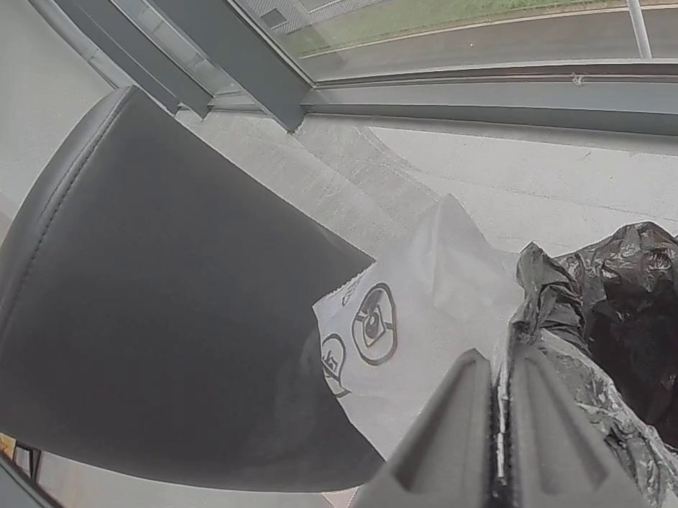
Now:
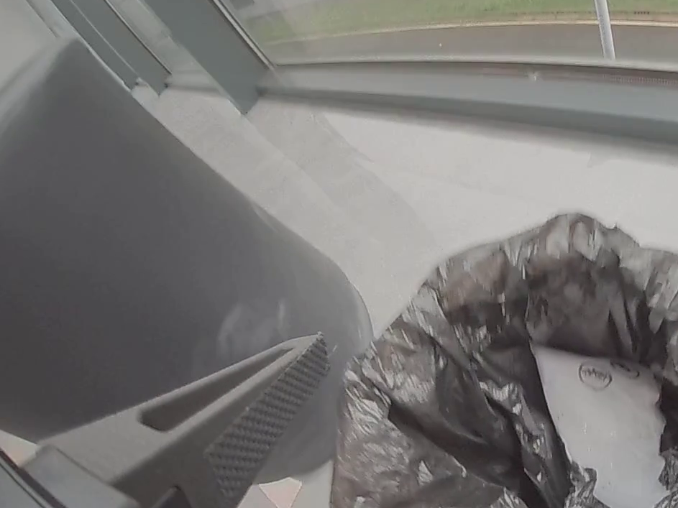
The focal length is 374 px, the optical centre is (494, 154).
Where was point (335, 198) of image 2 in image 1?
[388, 207]
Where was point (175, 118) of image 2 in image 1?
[221, 140]
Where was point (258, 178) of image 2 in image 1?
[310, 193]
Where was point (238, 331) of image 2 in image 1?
[316, 350]
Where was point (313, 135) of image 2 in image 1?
[359, 146]
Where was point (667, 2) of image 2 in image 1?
out of view
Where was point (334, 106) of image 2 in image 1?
[377, 116]
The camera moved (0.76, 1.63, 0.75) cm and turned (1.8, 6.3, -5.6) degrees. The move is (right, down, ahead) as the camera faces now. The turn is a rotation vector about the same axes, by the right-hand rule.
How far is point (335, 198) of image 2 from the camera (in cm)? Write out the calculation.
In image 1: (388, 207)
Lens distortion: too large to triangulate
Depth: about 63.1 cm
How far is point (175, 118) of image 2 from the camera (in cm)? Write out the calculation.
In image 1: (221, 140)
Lens distortion: too large to triangulate
Depth: about 132.9 cm
